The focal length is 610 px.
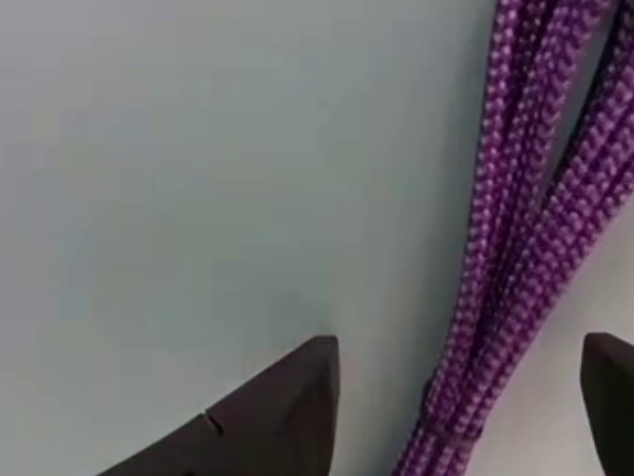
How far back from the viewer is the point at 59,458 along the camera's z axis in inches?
5.19

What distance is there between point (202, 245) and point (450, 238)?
0.044m

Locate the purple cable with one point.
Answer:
(572, 211)

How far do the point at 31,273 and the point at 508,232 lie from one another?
0.278 ft

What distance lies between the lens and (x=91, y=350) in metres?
0.123

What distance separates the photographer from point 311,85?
10.2 centimetres

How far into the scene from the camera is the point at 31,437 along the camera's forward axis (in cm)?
13.1

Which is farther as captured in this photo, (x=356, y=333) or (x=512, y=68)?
(x=356, y=333)

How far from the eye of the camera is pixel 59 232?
0.376 ft

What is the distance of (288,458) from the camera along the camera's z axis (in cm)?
8.0

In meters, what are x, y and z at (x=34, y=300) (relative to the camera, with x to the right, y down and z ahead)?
(-0.050, 0.011, 0.120)

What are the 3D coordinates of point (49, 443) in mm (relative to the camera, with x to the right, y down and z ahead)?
(-53, 41, 131)

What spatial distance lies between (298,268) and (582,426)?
6.9 cm

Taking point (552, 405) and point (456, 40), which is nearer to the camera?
point (456, 40)

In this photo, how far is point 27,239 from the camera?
4.55 inches

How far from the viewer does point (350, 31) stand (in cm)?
9.8

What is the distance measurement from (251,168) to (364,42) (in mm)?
28
